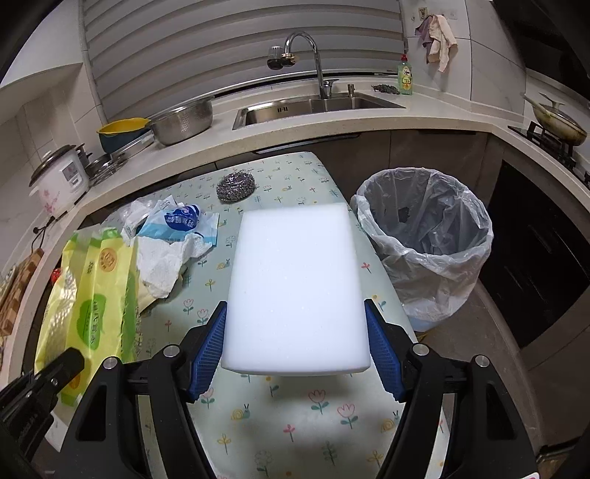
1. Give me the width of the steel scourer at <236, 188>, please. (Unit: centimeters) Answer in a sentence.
The true width of the steel scourer at <236, 188> is 7.7 cm.
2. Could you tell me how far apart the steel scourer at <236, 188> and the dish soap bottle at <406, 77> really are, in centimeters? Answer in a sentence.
The Euclidean distance from the steel scourer at <236, 188> to the dish soap bottle at <406, 77> measures 102.4 cm.
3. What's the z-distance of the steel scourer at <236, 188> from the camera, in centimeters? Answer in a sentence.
In this image, the depth of the steel scourer at <236, 188> is roughly 39.8 cm.
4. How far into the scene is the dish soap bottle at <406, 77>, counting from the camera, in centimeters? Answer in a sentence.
The camera is separated from the dish soap bottle at <406, 77> by 77.7 cm.
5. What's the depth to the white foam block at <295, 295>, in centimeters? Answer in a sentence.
From the viewpoint of this photo, the white foam block at <295, 295> is 10.9 cm away.
